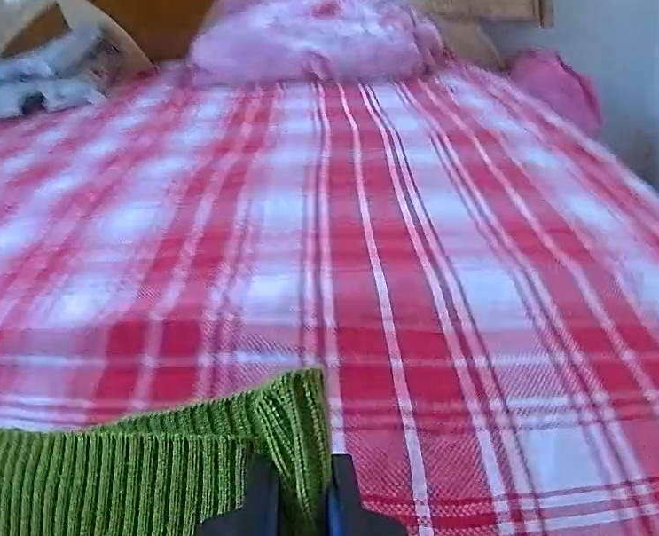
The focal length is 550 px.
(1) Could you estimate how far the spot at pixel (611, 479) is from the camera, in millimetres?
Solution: It's roughly 253 mm from the lens.
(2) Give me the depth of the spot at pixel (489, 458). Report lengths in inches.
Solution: It's about 10.8 in away.
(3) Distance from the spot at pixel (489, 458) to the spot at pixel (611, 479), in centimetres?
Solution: Around 7.2 cm.
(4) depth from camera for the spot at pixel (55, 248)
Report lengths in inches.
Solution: Around 20.7 in.
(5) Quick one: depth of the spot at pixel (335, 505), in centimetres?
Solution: Its depth is about 9.6 cm.
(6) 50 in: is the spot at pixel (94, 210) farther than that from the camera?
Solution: No
